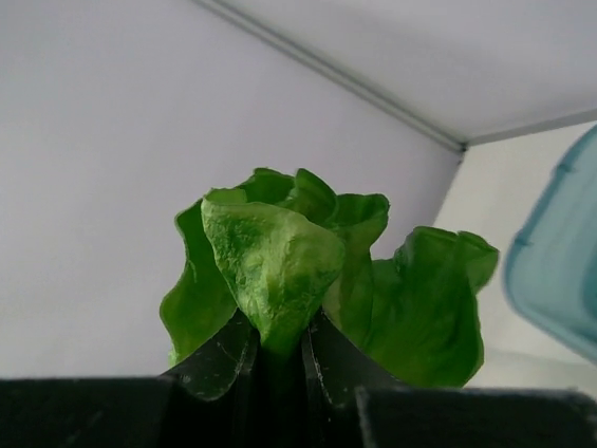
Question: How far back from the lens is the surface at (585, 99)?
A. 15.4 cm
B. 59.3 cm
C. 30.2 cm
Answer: B. 59.3 cm

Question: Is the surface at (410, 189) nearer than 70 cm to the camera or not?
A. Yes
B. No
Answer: B. No

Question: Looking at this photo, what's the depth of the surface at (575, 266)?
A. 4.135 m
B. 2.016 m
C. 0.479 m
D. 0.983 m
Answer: C. 0.479 m

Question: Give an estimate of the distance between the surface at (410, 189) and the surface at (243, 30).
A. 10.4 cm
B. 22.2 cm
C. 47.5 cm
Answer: C. 47.5 cm

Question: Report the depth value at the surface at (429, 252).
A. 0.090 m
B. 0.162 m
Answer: B. 0.162 m

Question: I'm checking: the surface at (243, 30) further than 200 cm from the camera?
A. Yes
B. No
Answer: B. No

